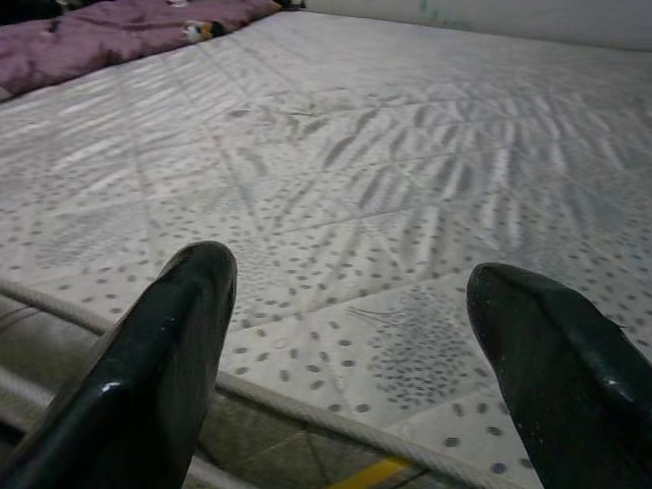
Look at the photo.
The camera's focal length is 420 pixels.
For this image, is the spot at (47,199) less than 200 millimeters away from the camera?
Answer:
nope
depth from camera for the spot at (36,333)
A rough figure will do.
Answer:
around 310 millimeters
Distance of the spot at (221,259) from the lens? A rough figure will do.
Answer:
around 97 millimeters
